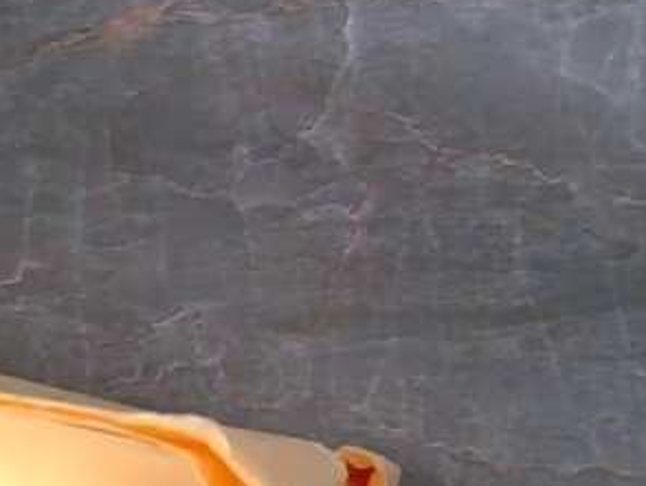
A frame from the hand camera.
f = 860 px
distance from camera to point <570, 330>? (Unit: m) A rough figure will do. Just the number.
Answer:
0.20
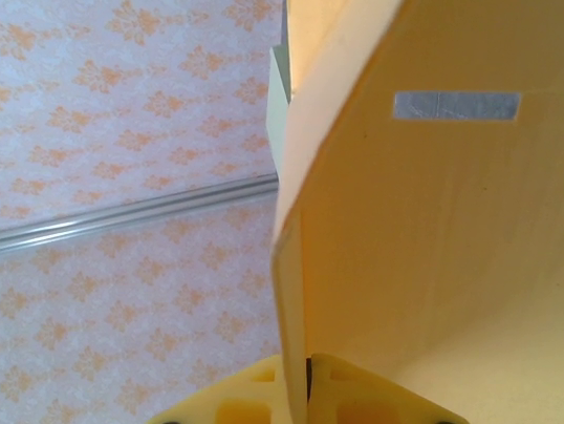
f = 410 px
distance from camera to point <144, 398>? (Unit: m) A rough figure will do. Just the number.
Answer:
0.71
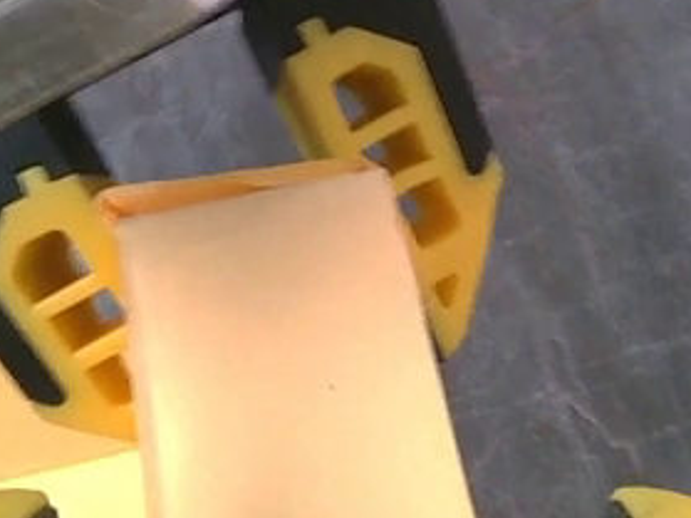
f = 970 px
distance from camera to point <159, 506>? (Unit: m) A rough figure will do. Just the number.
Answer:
0.12
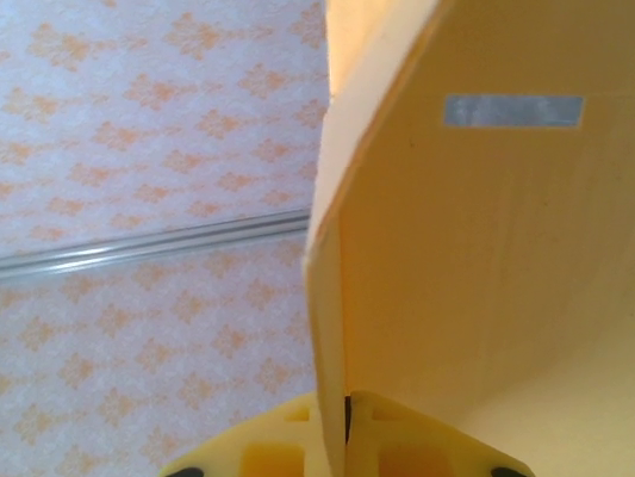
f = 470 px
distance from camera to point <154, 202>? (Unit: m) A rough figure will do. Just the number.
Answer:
0.74
